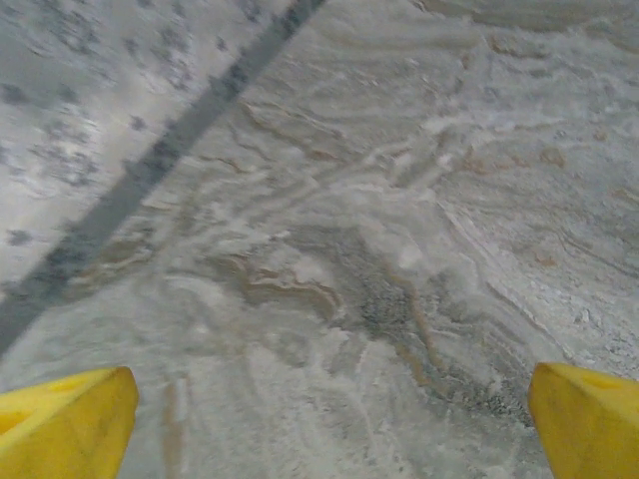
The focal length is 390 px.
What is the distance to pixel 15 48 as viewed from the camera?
0.221m

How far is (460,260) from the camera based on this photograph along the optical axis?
202 mm

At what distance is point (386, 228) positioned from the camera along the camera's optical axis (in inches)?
8.71

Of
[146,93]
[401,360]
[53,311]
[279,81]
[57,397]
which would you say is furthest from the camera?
[279,81]

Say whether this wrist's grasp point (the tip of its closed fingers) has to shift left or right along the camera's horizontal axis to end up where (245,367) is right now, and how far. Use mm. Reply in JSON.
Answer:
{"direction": "left", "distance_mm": 39}

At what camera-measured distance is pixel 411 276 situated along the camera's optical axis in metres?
0.201

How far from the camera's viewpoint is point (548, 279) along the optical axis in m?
0.188

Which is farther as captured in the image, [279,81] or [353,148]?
[279,81]

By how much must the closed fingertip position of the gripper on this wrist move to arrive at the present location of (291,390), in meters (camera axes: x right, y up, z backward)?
(-0.016, -0.033, -0.084)

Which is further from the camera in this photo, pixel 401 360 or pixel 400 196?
pixel 400 196

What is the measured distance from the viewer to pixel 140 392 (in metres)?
0.188

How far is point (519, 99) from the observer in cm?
26.6

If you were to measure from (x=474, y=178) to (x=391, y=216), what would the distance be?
56mm

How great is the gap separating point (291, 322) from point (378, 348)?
4.6cm

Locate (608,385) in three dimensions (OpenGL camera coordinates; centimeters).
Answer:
(5.6, -2.8, -7.6)

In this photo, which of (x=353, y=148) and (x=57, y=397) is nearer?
(x=57, y=397)

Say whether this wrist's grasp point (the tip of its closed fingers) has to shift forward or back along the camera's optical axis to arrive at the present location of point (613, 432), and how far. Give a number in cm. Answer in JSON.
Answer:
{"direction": "back", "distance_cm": 2.6}

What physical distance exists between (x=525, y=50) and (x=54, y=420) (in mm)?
352

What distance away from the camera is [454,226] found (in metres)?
0.215

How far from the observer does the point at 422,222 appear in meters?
0.220

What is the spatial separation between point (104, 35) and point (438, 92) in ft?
0.772

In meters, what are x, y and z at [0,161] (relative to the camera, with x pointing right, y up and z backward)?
(-0.192, 0.047, -0.229)

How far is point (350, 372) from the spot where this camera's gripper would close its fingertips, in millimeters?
89

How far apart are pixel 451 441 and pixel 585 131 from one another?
7.99 inches

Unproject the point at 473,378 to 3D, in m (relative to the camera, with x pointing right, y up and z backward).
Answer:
(0.064, -0.060, -0.167)

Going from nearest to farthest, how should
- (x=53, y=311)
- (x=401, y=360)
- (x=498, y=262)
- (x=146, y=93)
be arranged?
(x=401, y=360), (x=498, y=262), (x=53, y=311), (x=146, y=93)

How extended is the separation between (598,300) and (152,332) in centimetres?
22.0
